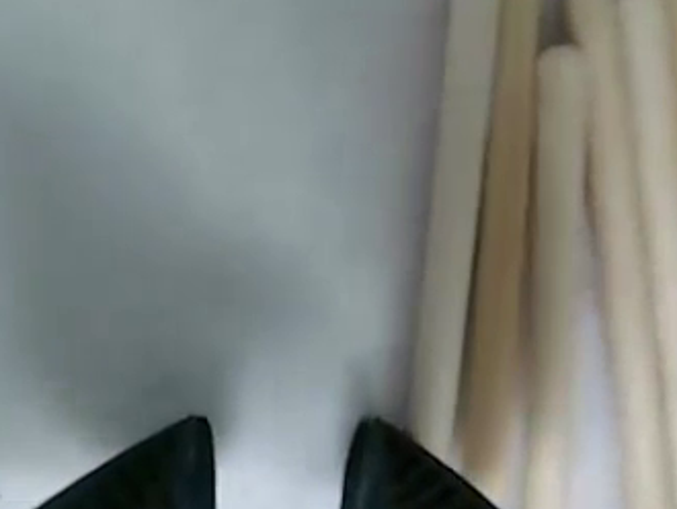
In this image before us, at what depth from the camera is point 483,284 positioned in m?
0.126

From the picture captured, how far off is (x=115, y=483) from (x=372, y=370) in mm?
39

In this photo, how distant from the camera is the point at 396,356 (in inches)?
5.07

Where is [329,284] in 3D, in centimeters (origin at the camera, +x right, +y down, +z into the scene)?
(-0.1, 0.4, 12.5)

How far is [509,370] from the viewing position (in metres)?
0.129

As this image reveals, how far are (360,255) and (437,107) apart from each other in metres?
0.021

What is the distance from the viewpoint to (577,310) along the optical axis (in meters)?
0.129

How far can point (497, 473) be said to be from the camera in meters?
0.132

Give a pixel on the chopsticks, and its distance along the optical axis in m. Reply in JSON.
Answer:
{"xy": [620, 306], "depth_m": 0.129}

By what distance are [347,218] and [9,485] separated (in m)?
0.059

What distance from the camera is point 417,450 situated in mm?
120

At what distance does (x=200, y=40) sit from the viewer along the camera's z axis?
0.115 m

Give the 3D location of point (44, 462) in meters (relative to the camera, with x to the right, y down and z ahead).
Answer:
(-0.041, 0.029, 0.124)

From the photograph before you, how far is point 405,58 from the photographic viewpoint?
11.9cm

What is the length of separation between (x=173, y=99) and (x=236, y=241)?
20mm
